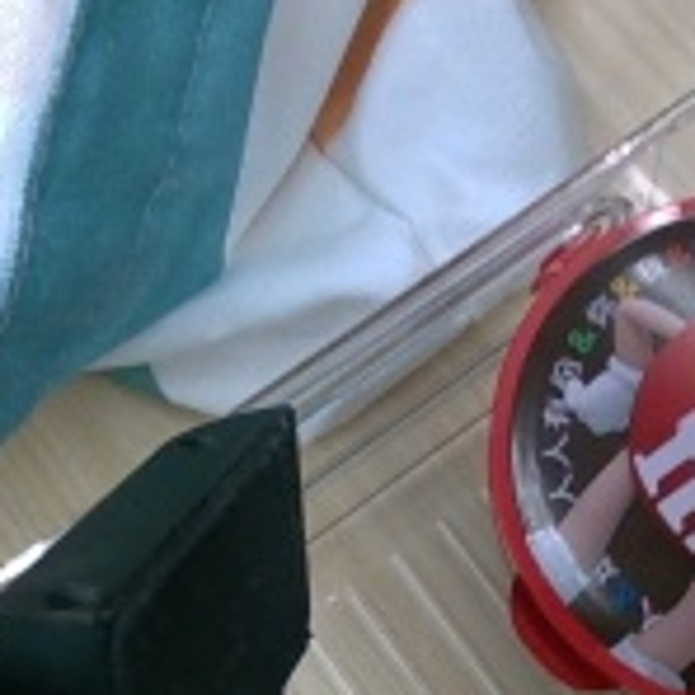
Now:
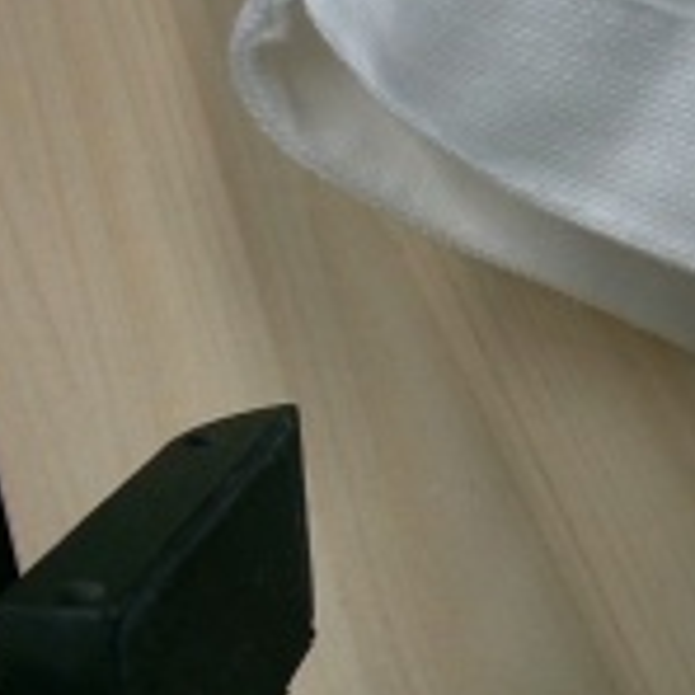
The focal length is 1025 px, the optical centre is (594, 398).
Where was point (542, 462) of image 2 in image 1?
out of view
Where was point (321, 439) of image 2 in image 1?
out of view
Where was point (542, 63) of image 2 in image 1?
out of view
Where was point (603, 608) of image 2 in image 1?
out of view
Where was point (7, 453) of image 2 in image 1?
out of view
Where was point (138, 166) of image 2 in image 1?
out of view
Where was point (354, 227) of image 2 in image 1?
out of view
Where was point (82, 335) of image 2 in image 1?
out of view
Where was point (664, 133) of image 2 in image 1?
out of view
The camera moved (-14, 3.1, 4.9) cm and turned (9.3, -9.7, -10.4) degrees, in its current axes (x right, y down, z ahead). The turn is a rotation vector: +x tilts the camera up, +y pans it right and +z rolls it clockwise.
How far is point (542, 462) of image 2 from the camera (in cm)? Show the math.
In image 1: out of view, so can't triangulate
Estimated depth: about 15.9 cm
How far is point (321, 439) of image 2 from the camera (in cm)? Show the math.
In image 1: out of view, so can't triangulate
Estimated depth: about 16.3 cm
